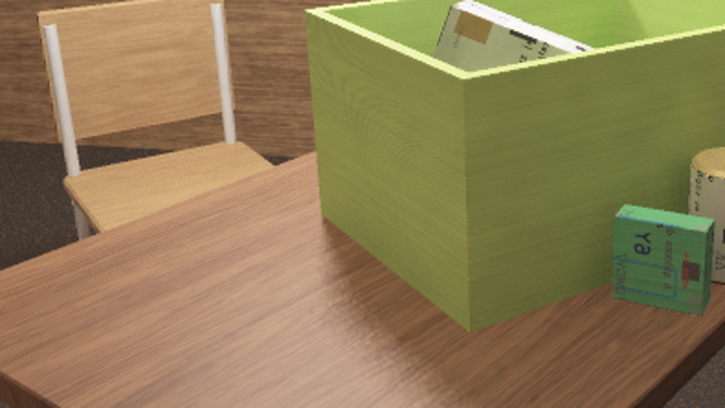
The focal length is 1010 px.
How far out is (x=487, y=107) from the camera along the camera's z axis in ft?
2.561

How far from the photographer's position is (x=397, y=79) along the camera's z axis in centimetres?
86.3

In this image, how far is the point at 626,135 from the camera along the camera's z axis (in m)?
0.856

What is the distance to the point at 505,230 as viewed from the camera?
829 millimetres

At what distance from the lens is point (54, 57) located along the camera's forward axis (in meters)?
2.416

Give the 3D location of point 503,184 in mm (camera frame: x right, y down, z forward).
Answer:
(114, -15, 813)

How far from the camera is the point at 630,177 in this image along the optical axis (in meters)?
0.875

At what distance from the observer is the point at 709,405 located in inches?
87.53

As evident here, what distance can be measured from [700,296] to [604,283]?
98mm

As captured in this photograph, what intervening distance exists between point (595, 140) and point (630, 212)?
70mm

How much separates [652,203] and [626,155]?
6.3 centimetres

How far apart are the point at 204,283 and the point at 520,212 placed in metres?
0.312

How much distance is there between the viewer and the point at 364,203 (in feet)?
3.239

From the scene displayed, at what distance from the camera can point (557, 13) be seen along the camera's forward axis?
113.5 cm

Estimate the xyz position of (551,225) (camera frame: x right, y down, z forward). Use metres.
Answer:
(0.161, 0.019, 0.850)

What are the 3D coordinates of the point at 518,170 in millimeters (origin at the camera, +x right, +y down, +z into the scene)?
(127, -27, 815)
